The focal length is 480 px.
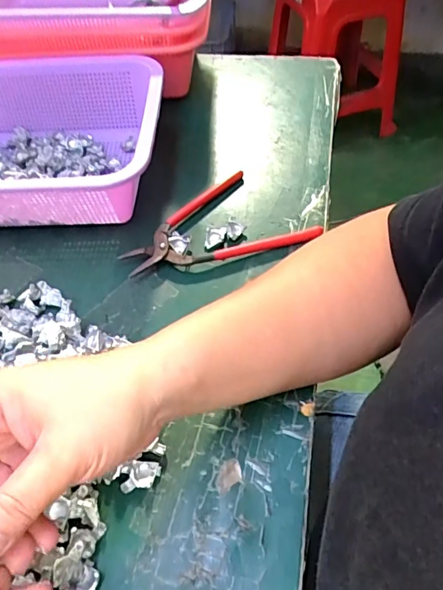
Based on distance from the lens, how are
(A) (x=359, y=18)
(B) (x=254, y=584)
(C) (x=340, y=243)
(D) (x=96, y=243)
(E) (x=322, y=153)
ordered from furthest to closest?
(A) (x=359, y=18), (E) (x=322, y=153), (D) (x=96, y=243), (C) (x=340, y=243), (B) (x=254, y=584)

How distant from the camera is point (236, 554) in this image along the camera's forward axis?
0.27 metres

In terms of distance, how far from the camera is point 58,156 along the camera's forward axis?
466 mm

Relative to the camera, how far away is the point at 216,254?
39.3cm

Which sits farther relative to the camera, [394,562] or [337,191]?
[337,191]

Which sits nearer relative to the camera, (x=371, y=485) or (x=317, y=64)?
(x=371, y=485)

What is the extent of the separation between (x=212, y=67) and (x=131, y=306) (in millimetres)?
351

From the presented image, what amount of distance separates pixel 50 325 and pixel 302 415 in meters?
0.19

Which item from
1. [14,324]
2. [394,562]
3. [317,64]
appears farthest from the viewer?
[317,64]

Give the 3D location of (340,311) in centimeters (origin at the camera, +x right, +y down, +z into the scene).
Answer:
(7.1, 1.0, 28.6)

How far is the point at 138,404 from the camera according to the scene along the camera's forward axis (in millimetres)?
227

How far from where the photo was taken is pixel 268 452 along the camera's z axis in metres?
0.30

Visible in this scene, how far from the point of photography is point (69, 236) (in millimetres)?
425

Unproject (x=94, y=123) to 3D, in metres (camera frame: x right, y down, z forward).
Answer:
(-0.132, -0.179, 0.499)

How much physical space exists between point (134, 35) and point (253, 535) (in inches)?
17.38

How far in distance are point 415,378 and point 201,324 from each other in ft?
0.36

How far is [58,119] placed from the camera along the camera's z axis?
0.50 metres

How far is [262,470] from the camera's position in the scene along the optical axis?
11.71 inches

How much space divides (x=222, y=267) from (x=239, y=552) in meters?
0.21

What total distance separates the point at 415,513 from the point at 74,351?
0.24m

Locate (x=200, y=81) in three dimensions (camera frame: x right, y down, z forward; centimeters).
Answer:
(-2.5, -25.3, 56.7)

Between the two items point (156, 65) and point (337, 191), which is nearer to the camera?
point (156, 65)

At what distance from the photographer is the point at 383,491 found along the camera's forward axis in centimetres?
19.3
